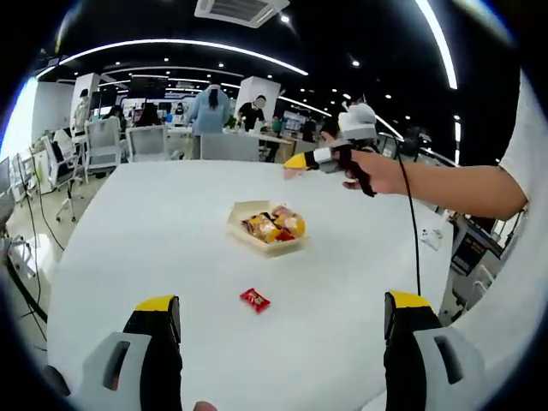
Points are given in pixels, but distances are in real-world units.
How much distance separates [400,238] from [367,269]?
33.5 centimetres

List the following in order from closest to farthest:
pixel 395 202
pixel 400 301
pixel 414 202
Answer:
pixel 400 301 → pixel 395 202 → pixel 414 202

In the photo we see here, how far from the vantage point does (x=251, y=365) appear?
17.2 centimetres

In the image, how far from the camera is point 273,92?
196.29 inches

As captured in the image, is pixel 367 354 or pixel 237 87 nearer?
pixel 367 354

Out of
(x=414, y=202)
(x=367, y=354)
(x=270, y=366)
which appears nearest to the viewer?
(x=270, y=366)

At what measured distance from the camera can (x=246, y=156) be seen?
1.245 metres

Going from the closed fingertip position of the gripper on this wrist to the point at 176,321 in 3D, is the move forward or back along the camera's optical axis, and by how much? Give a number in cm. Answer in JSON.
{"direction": "back", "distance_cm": 4.3}

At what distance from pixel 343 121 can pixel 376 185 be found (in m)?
0.132

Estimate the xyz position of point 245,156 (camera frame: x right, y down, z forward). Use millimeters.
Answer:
(-237, -394, 1241)

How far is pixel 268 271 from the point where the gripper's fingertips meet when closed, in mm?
229

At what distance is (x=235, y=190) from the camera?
659mm

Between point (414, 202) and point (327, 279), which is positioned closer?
point (327, 279)

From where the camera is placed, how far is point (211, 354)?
0.172 meters

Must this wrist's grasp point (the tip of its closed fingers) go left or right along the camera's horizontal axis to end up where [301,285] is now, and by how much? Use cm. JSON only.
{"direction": "right", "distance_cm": 4.7}

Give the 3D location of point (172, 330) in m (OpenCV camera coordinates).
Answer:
(-0.055, 0.061, 0.067)

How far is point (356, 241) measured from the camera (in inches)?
20.43

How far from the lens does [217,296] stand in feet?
0.859

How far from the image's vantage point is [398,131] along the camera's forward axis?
4.871 metres

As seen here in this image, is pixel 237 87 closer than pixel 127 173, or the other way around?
pixel 127 173

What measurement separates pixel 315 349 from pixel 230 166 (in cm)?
90.6

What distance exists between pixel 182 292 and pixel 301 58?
4.772 m

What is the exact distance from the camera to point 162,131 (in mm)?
1326

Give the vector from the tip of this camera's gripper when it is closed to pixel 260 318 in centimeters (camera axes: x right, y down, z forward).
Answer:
(-2.5, 11.5, 12.1)

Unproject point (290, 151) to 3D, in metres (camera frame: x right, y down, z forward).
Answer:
(0.320, -1.598, 4.621)

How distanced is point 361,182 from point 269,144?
4233 mm

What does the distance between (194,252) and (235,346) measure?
0.687ft
